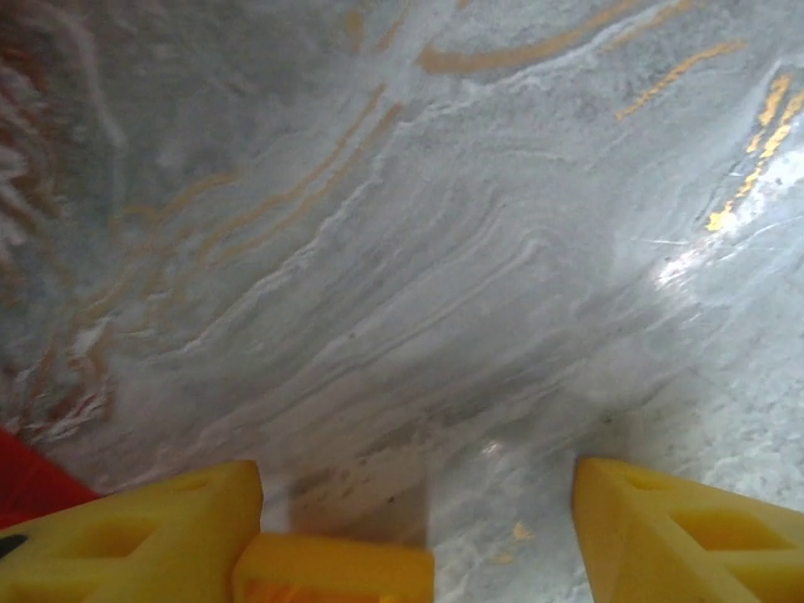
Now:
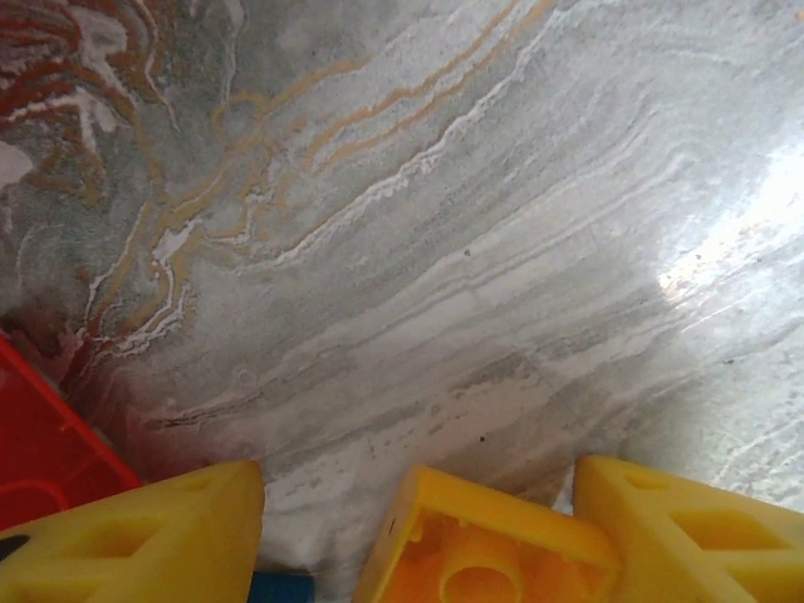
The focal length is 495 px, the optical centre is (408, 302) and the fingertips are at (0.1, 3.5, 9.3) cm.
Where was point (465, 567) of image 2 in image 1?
out of view
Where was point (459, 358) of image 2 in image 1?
[358, 429]
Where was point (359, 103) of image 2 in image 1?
[238, 210]
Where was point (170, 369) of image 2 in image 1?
[99, 450]
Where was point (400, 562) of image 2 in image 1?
out of view
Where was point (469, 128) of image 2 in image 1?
[338, 227]
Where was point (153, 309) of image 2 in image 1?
[78, 397]
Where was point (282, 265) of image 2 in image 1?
[188, 354]
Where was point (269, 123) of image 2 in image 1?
[160, 231]
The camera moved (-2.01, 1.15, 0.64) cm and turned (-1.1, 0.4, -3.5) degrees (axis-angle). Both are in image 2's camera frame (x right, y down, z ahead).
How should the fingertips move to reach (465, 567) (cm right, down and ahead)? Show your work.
In image 1: out of view, so can't triangulate
Depth ≈ 7.5 cm
Right of the camera = (x - centre x) × depth / focal length = (465 - 408) × 7.5 / 495 = 0.9 cm
Down from the camera = (y - centre y) × depth / focal length = (567 - 302) × 7.5 / 495 = 4.0 cm
From the fingertips = (right, down, depth) - fingertips = (0.9, 4.0, 7.5) - (0.1, 3.5, 9.3) = (0.8, 0.5, -1.8) cm
Between the fingers? yes
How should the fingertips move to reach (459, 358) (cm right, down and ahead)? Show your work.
In image 1: (358, 429)
Lens distortion: small
With the camera's turn undone = (358, 429) rotated by (1.1, -0.4, 3.5) degrees = (347, 416)
Shift in x = 347 - 459 = -112 px
Pixels from centre = 347 - 408 = -61 px
Depth = (focal length × move right - pixels from centre × move ahead) / shift = (495 × (-2.01) - (-61) × 0.64) / (-112) = (-994.95 - (-39.04)) / (-112) = -955.91 / (-112) = 8.5 cm
Right of the camera = (x - centre x) × depth / focal length = (459 - 408) × 8.5 / 495 = 0.9 cm
Down from the camera = (y - centre y) × depth / focal length = (358 - 302) × 8.5 / 495 = 1.0 cm
From the fingertips = (right, down, depth) - fingertips = (0.9, 1.0, 8.5) - (0.1, 3.5, 9.3) = (0.8, -2.5, -0.8) cm
Between the fingers? no
